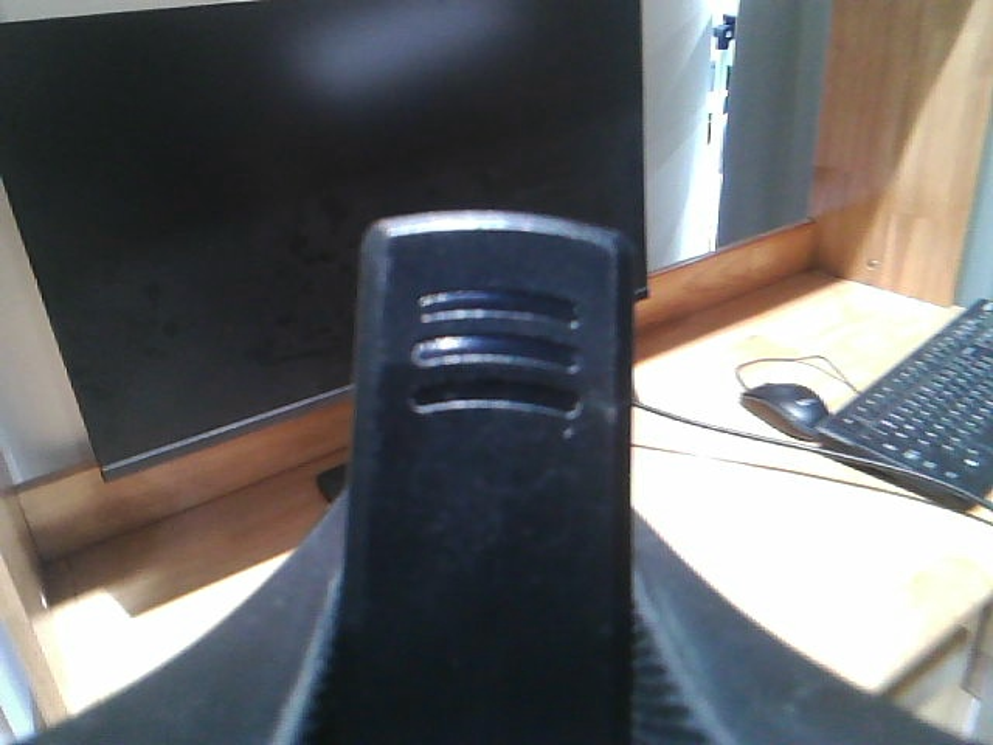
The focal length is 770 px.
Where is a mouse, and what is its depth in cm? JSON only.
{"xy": [792, 407], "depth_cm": 82.4}
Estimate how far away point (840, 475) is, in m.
0.730
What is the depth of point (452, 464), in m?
0.080
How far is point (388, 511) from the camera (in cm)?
8.0
